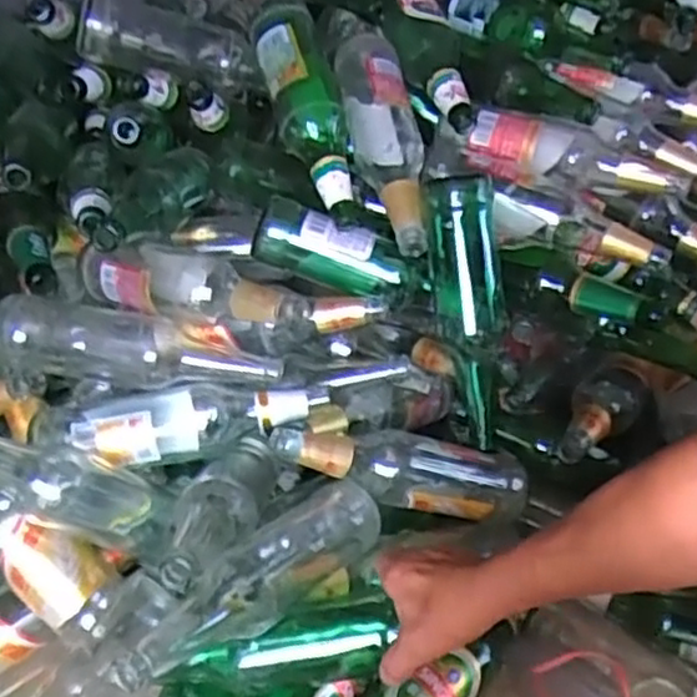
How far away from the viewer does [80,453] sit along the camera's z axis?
27.52 inches

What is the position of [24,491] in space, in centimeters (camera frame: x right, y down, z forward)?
(-26.9, 11.9, 67.8)

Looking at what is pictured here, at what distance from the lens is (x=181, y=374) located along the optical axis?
74.5cm

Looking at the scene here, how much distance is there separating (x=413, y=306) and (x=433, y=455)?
160 mm

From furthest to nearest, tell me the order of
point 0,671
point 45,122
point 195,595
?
point 45,122
point 0,671
point 195,595

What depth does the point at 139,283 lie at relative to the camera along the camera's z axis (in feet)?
2.478

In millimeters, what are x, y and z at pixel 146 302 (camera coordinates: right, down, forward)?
(-189, -43, 762)

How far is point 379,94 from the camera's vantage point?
2.621ft

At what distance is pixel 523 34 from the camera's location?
3.038 ft

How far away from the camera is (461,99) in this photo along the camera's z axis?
818mm

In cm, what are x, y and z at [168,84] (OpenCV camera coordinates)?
(-19.2, -28.2, 86.8)

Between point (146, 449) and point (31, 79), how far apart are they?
1.423 ft

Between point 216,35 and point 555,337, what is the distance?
0.479 m

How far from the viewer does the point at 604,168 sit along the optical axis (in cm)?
81.3

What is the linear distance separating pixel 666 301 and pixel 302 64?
44.2cm

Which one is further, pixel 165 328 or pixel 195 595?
pixel 165 328

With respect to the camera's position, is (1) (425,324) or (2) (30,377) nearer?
(2) (30,377)

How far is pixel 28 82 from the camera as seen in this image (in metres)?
0.876

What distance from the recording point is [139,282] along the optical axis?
0.755m

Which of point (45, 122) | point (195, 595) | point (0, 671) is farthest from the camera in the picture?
point (45, 122)

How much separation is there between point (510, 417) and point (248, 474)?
0.270 metres

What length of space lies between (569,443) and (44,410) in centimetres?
48.9

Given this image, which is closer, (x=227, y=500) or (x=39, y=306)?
(x=227, y=500)
